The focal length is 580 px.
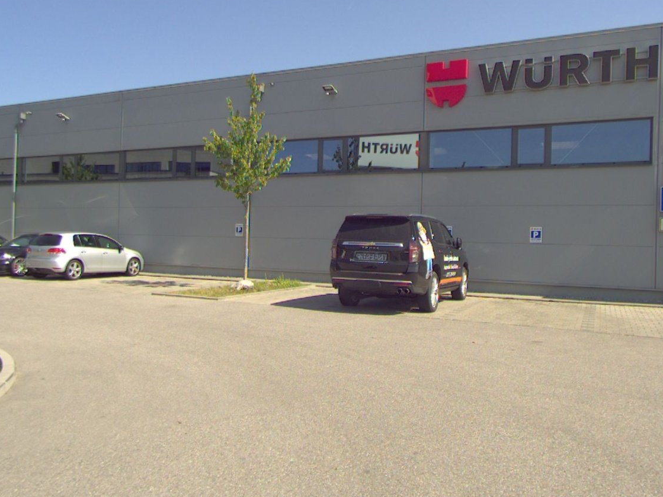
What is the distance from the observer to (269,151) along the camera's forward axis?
53.8ft

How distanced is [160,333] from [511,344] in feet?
16.2

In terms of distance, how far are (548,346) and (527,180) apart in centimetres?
882

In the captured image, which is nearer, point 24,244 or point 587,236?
point 587,236

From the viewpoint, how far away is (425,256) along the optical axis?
460 inches

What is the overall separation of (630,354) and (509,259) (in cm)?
873

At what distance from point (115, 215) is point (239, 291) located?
10553 mm

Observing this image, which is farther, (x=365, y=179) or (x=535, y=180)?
(x=365, y=179)

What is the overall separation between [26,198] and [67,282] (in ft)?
36.3

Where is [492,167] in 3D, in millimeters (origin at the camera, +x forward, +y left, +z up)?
(16516, -4474, 2189)

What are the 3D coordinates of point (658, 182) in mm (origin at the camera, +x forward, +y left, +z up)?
(14848, -8102, 1589)

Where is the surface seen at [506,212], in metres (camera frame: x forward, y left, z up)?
(16.37, -4.82, 0.96)

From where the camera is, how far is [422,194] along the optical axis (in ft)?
56.9

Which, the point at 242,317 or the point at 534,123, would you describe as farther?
the point at 534,123

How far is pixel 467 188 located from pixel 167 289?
344 inches

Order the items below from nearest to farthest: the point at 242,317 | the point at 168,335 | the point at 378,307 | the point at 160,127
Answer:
the point at 168,335 → the point at 242,317 → the point at 378,307 → the point at 160,127

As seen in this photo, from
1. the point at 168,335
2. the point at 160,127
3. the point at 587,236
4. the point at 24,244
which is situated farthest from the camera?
the point at 160,127

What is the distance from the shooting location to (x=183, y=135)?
2090 centimetres

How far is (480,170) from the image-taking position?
16677 millimetres

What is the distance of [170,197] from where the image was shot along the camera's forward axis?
2113 centimetres

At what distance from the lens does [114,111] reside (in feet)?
73.0

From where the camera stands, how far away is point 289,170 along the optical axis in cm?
1922

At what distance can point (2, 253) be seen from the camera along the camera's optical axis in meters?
18.6
